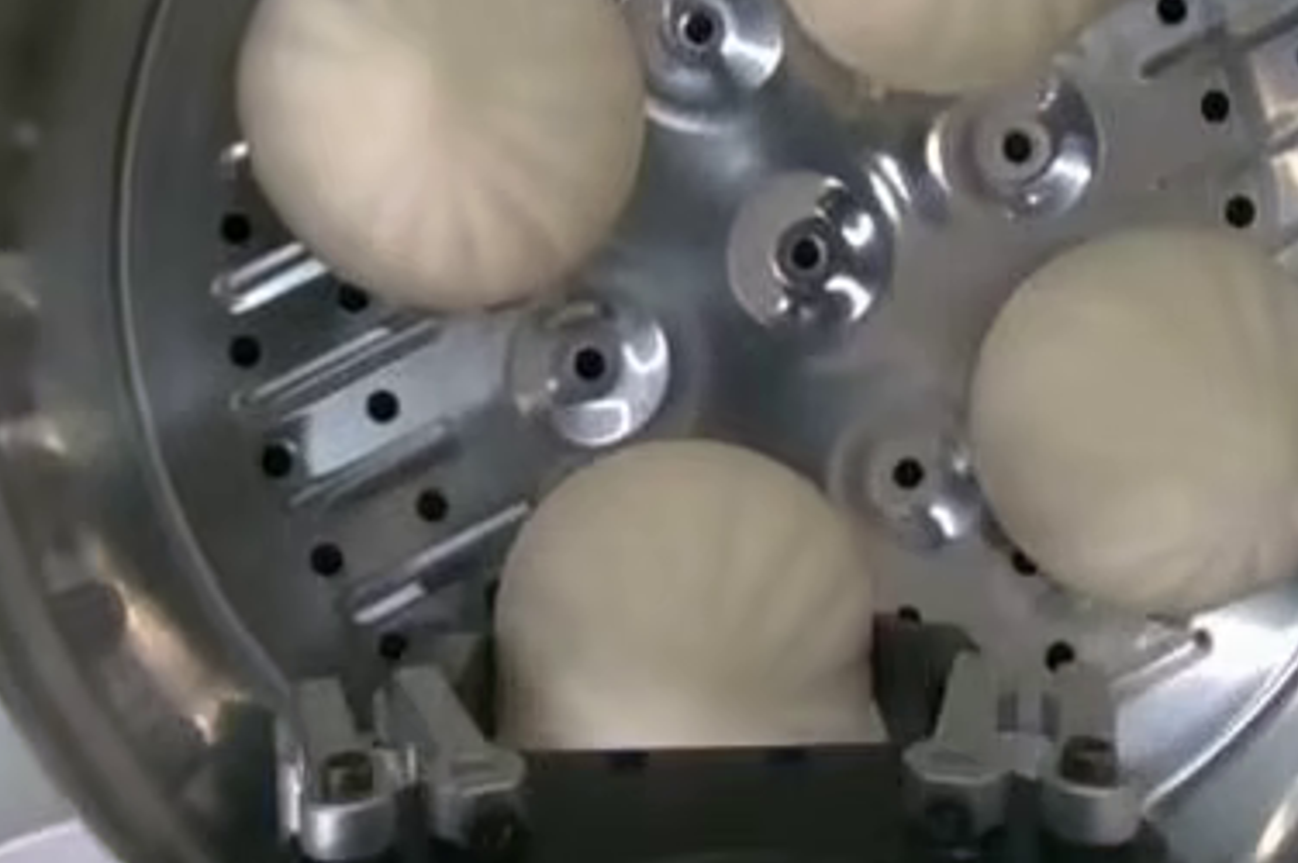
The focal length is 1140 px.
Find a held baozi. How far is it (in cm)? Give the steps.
Location: (685, 595)
Endpoints: (498, 599), (870, 591)
Size in the image = √((870 − 498)² + (599 − 591)²) = 372 px
Physical size ≈ 7.8 cm
Depth = focal length × physical size ÷ size in the image = 1140 × 7.8 ÷ 372 = 23.9 cm
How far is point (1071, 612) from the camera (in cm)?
25.1
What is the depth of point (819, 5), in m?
0.21
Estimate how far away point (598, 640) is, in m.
0.23
